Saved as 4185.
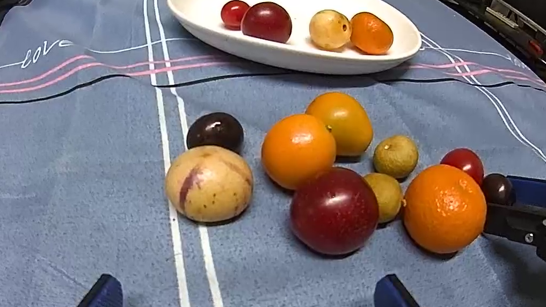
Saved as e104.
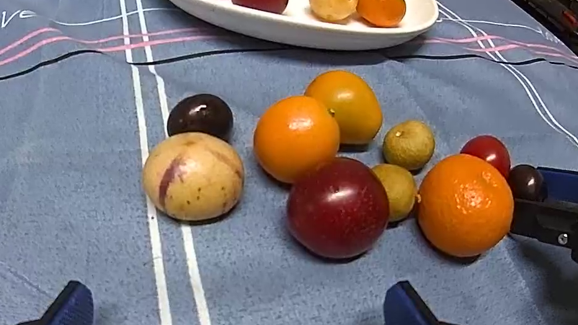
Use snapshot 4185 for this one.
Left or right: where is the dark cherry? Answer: right
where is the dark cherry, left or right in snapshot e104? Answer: right
